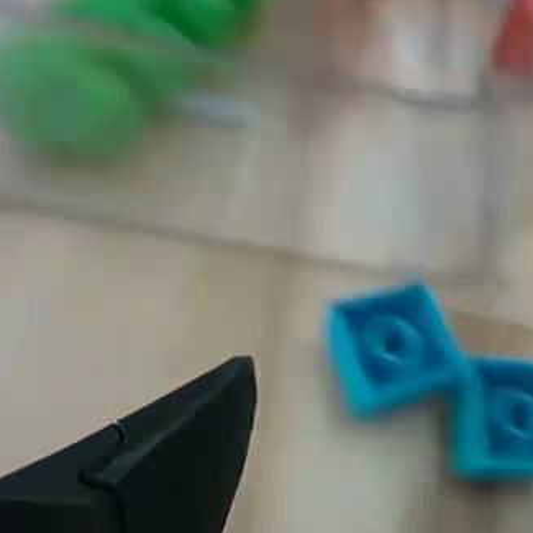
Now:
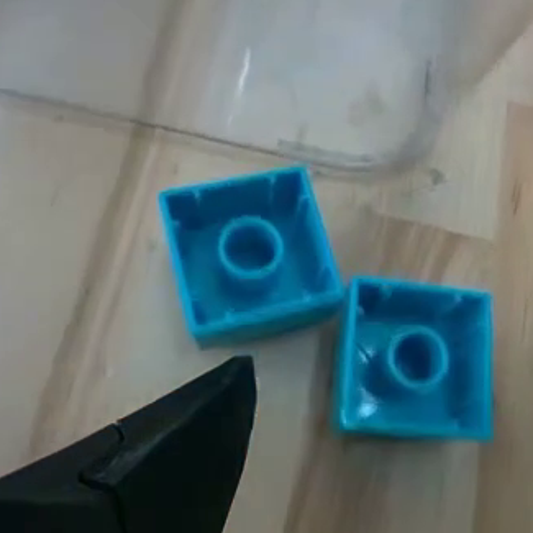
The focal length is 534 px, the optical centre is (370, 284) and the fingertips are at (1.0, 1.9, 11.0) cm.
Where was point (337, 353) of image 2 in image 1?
[454, 416]
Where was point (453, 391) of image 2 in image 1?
out of view
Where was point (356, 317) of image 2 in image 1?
[474, 385]
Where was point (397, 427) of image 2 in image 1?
[506, 465]
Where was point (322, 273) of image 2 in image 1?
[439, 356]
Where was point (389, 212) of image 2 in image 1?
[474, 311]
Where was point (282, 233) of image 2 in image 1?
[416, 329]
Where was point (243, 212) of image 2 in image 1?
[387, 315]
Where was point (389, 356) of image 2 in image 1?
[500, 414]
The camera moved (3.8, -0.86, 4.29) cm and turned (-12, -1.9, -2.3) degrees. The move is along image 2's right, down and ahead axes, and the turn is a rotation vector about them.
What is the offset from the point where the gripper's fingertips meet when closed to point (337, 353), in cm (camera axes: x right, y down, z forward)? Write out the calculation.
Match in image 1: (454, 416)
Lens distortion: small
Corrected for the turn = (454, 416) rotated by (12, 1.9, 2.3) degrees = (467, 305)
Parallax in x = 467 − 337 = 130 px
Pixels from centre = 467 − 370 = 97 px
Depth = (focal length × move right − pixels from centre × move ahead) ÷ parallax = (534 × 3.8 − 97 × 4.29) ÷ 130 = (2029.2 − 416.13) ÷ 130 = 1613.07 ÷ 130 = 12.4 cm
Right of the camera = (x − centre x) × depth ÷ focal length = (337 − 370) × 12.4 ÷ 534 = -0.8 cm
Down from the camera = (y − centre y) × depth ÷ focal length = (353 − 284) × 12.4 ÷ 534 = 1.6 cm
From the fingertips = (right, down, depth) − fingertips = (-0.8, 1.6, 12.4) − (1.0, 1.9, 11.0) = (-1.8, -0.3, 1.4) cm
Is that point where the fingertips would close? maybe
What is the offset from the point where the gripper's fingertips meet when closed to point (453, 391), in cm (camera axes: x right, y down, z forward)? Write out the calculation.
Match in image 1: out of view, so can't triangulate
Depth ≈ 11.6 cm
Right of the camera = (x − centre x) × depth ÷ focal length = (453 − 370) × 11.6 ÷ 534 = 1.8 cm
Down from the camera = (y − centre y) × depth ÷ focal length = (391 − 284) × 11.6 ÷ 534 = 2.3 cm
From the fingertips = (right, down, depth) − fingertips = (1.8, 2.3, 11.6) − (1.0, 1.9, 11.0) = (0.8, 0.4, 0.6) cm
Is that point where the fingertips would close? yes
